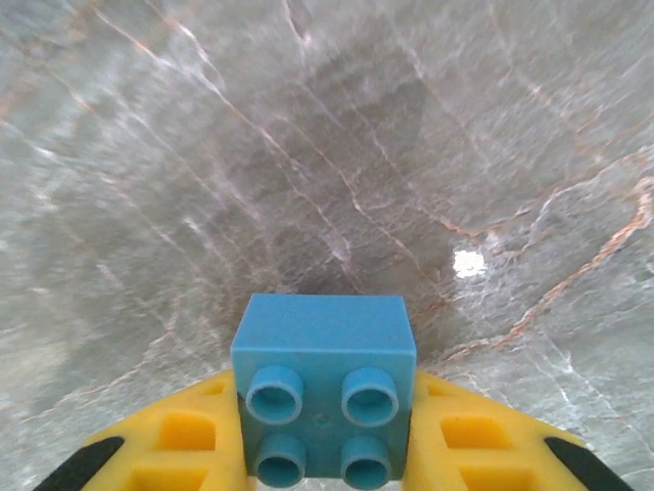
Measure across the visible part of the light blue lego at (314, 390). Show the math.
Physical size ≈ 3.1 cm
Opposite edges: (237, 390), (411, 392)
Apparent size = sqrt((411 - 237)^2 + (392 - 390)^2) = 174 px
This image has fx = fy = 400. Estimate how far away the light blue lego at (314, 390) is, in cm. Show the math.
Distance from the camera = focal length * physical size / apparent size = 400 * 3.1 / 174 = 7.1 cm
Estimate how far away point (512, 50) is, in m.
0.080
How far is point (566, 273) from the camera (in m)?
0.094
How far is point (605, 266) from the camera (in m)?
0.093
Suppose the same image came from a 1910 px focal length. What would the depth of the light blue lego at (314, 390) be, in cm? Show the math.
Distance from the camera = focal length * physical size / apparent size = 1910 * 3.1 / 174 = 34.0 cm
